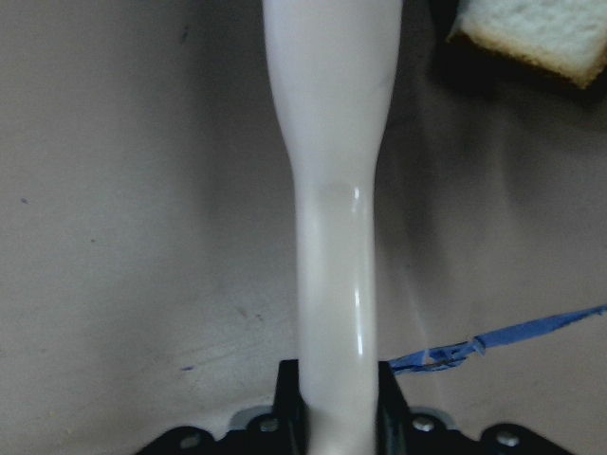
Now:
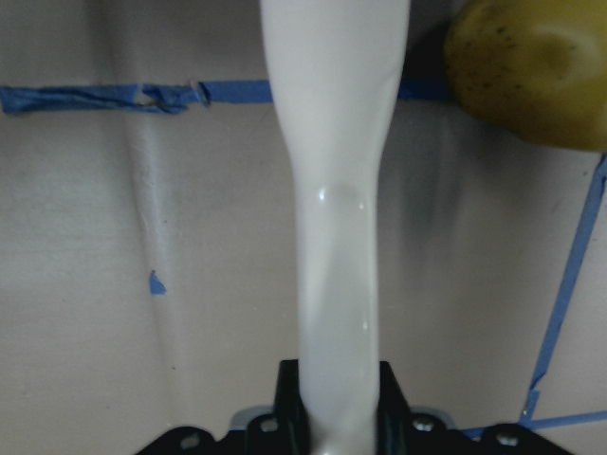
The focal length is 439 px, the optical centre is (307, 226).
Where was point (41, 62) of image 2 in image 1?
hidden
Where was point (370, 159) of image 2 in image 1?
moved
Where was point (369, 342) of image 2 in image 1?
moved
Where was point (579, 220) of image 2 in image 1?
out of view
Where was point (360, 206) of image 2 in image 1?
moved
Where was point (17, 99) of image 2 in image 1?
hidden
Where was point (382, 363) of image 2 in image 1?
on the gripper
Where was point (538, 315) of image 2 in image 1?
out of view
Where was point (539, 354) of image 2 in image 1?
out of view
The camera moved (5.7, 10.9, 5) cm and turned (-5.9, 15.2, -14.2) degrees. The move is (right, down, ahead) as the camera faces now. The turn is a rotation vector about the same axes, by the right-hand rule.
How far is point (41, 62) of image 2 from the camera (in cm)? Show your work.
In image 1: hidden, so can't triangulate
Estimated depth ≈ 17.9 cm
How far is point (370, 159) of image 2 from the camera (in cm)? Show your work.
In image 1: it moved, so can't triangulate
Estimated depth ≈ 12.7 cm
